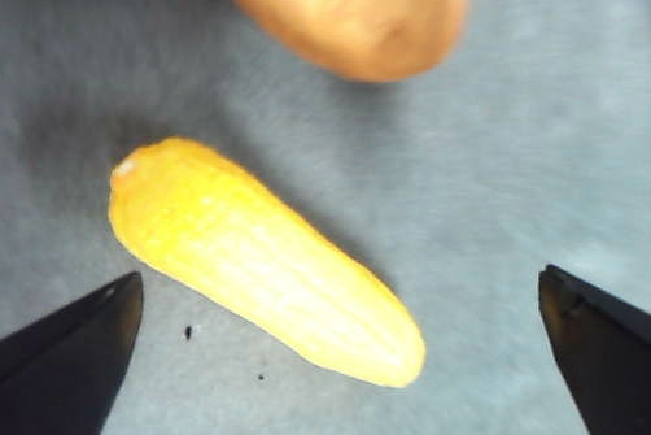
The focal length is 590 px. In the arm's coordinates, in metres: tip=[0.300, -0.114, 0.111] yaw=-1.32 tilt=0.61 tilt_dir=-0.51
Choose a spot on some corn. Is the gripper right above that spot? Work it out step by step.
Corn: pixel (262, 260)
Going straight down, the gripper lands at: (261, 266)
Offset right in the image ≈ 0.000 m
Offset up in the image ≈ 0.002 m
Image right, in the arm's axes = (cos(yaw), sin(yaw)) = (cos(-1.32), sin(-1.32)) = (0.248, -0.969)
Image up, in the arm's axes = (-sin(yaw), cos(yaw)) = (0.969, 0.248)
Move = offset right × image right + offset up × image up = 0.000 × (0.248, -0.969) + 0.002 × (0.969, 0.248) = (0.002, 0.000) m
Goal = tip + move = (0.300, -0.114) + (0.002, 0.000) = (0.302, -0.114) m
Length of the move = √(0.002² + 0.000²) = 0.002 m
Lined up (within 0.02 m)? 0.002 < 0.02, so yes
